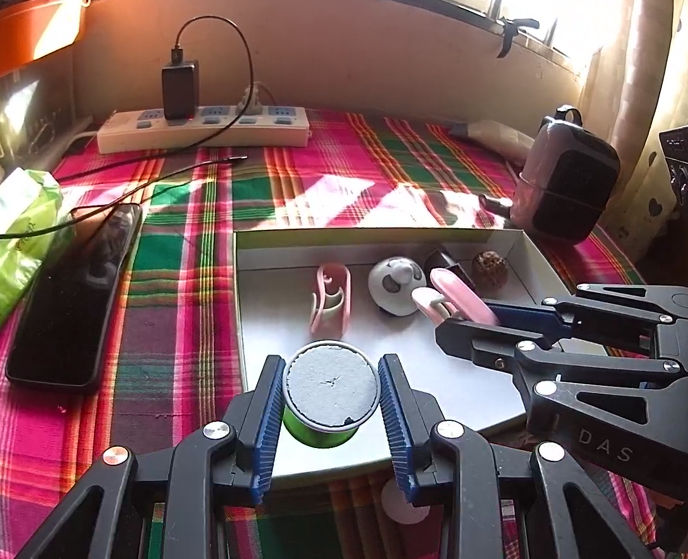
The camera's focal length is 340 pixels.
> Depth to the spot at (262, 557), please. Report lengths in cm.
11.5 cm
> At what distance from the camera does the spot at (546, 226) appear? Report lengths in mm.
314 mm
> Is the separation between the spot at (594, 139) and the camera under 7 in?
no
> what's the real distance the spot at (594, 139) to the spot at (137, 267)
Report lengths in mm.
424 mm
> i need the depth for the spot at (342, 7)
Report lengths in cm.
38.0 cm
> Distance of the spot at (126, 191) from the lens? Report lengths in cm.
26.4 cm
